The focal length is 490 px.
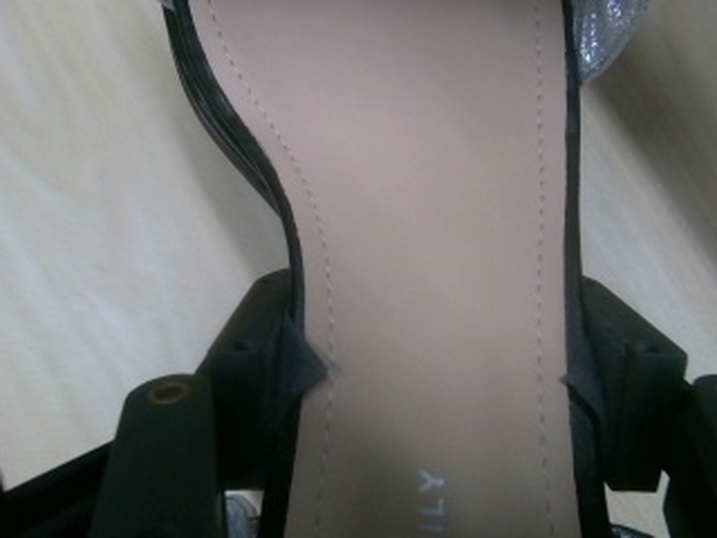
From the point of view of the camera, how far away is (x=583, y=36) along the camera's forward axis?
0.318 feet

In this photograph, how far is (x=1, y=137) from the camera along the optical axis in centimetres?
16.2

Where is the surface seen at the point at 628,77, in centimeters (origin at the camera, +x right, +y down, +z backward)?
(8.1, -5.7, -14.2)

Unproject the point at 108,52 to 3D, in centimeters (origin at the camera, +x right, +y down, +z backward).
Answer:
(-8.2, -7.1, -16.2)

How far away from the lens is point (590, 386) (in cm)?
7.5

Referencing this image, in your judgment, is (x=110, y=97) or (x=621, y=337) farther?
(x=110, y=97)

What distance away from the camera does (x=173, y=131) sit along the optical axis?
0.511ft

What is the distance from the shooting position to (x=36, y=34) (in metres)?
0.165

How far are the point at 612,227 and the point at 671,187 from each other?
2.1 centimetres

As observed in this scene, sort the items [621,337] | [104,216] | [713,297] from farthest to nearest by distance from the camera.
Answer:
[104,216], [713,297], [621,337]

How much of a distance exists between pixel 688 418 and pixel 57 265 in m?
0.167

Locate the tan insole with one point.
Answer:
[429,225]

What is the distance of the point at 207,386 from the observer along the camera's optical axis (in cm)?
6.6

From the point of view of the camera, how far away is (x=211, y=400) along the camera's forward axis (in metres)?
0.064

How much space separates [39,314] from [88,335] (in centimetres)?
1.8

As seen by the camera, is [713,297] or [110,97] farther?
[110,97]

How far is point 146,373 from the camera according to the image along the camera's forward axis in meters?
0.147
